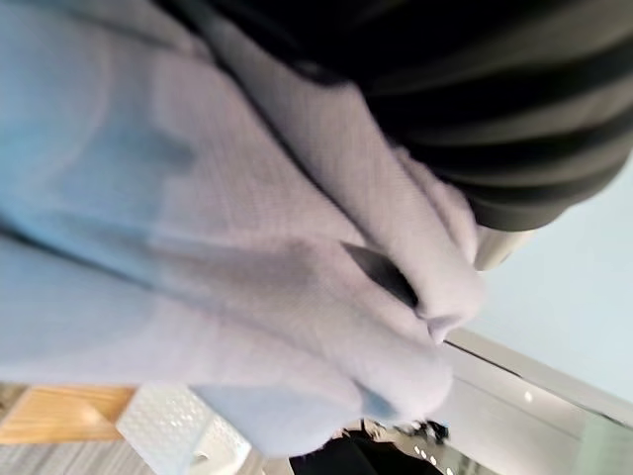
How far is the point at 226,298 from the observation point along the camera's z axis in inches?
2.56

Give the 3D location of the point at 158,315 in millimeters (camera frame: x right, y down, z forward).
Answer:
(-33, 12, 62)

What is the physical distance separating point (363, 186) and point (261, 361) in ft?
0.146

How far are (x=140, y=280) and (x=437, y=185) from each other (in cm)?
6.8

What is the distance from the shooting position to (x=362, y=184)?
0.210 ft

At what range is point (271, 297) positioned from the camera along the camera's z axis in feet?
0.218

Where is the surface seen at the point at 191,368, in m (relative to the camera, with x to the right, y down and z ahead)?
(-0.028, 0.024, 0.066)

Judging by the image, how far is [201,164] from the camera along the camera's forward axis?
0.059 meters

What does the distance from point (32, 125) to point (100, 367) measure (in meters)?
0.044

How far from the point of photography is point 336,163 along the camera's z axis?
6.3 centimetres

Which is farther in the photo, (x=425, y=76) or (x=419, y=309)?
(x=419, y=309)

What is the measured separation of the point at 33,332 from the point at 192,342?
0.087 feet

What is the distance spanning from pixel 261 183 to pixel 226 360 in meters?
0.039

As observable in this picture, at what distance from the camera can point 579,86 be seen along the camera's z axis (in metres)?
0.053

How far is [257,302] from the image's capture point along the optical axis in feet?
0.217

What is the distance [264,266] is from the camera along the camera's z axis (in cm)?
6.7

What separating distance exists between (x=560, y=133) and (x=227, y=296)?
0.074 metres

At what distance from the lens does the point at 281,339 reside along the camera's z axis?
70mm

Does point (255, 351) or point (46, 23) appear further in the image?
point (255, 351)

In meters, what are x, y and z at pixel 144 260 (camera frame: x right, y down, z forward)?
(-0.035, 0.001, 0.060)
